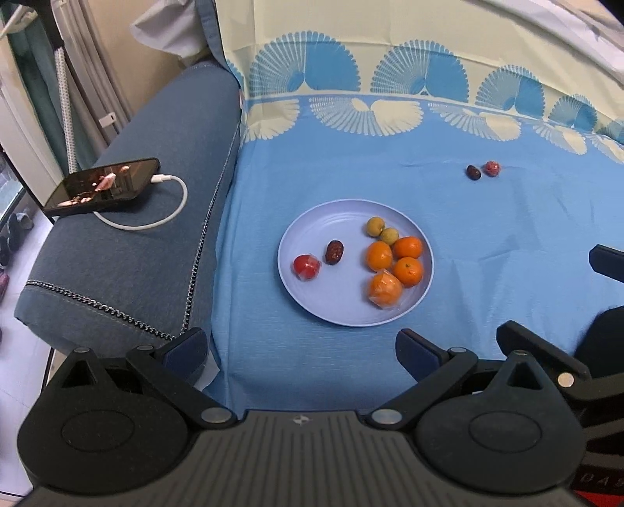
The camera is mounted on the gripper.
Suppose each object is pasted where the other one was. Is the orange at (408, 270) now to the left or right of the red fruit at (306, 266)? left
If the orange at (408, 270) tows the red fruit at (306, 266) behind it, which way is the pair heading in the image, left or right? right
